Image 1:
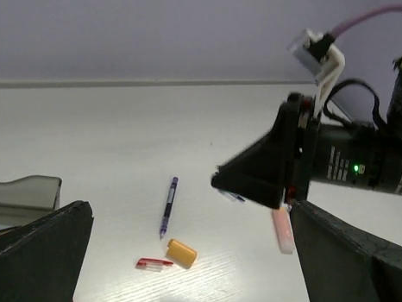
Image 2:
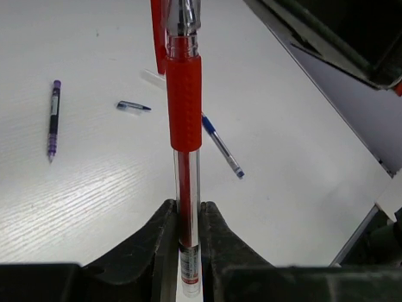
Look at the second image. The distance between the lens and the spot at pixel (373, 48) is 11.1 cm.
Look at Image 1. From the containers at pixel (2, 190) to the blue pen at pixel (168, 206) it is 22.9 cm.
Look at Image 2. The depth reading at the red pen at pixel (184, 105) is 10.0 cm.
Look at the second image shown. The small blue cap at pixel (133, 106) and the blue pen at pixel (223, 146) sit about 15.3 cm from each other.
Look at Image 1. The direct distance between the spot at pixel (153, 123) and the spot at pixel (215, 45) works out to 26.6 cm.
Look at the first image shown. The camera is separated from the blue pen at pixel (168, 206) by 52.7 cm.
